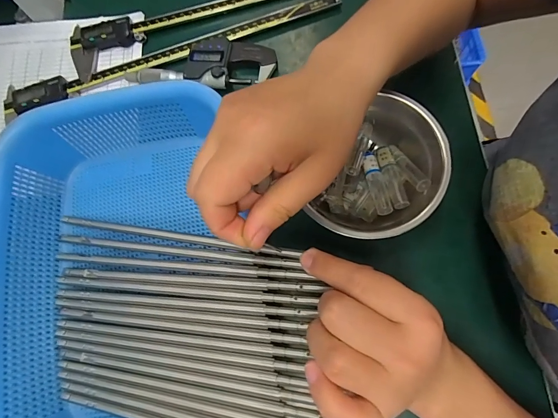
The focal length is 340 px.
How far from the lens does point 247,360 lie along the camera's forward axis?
222 mm

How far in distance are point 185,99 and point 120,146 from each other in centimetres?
9.8

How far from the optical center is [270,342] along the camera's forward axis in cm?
21.8

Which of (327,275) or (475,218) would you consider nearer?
(327,275)

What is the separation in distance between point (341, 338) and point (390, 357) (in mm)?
25

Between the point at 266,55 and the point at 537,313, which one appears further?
the point at 266,55

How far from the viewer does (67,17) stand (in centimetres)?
38.7

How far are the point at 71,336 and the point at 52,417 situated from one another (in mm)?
61

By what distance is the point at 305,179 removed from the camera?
0.175m

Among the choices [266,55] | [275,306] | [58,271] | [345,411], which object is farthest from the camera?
[266,55]

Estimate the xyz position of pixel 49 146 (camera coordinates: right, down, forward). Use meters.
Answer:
(-0.209, -0.057, 0.302)

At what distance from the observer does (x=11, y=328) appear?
0.861 ft

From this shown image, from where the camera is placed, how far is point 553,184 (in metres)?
0.191

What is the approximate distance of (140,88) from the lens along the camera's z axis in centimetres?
27.9

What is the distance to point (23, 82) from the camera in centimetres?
37.1

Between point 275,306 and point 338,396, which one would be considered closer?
point 338,396

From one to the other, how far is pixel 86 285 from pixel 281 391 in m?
0.195

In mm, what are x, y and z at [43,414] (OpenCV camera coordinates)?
(-187, 164, 267)

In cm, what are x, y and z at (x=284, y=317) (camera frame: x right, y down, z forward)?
(0.3, 6.9, 21.8)

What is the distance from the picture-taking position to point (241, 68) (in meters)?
0.359

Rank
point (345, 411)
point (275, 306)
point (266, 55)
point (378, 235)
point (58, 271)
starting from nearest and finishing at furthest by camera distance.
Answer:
point (345, 411) < point (275, 306) < point (378, 235) < point (58, 271) < point (266, 55)

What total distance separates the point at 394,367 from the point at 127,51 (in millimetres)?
396

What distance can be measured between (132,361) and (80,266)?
0.339ft
